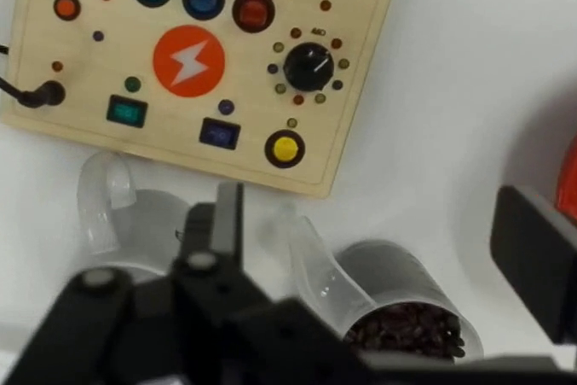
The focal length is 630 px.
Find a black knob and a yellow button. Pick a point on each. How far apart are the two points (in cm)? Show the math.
Black knob: at (307, 67), depth ~ 33.2 cm
Yellow button: at (284, 149), depth ~ 35.4 cm
Offset across the image ~ 4.5 cm
Depth offset = 35.4 - 33.2 = 2.2 cm
Straight-line distance = sqrt(offset across the image**2 + depth offset**2) = sqrt(4.5**2 + 2.2**2) = 5.0 cm
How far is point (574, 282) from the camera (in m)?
0.131
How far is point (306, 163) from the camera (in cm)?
35.8
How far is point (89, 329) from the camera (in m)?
0.099
